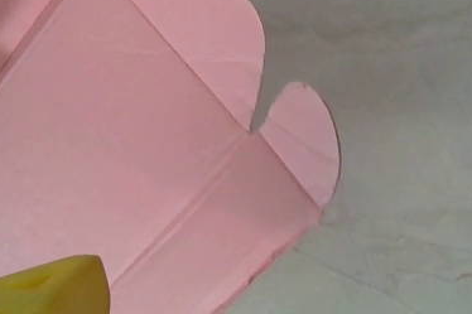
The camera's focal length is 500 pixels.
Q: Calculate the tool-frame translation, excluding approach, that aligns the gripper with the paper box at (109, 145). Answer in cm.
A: 7.4 centimetres to the left and 3.4 centimetres down
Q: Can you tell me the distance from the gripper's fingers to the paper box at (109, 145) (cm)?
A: 12.9 centimetres
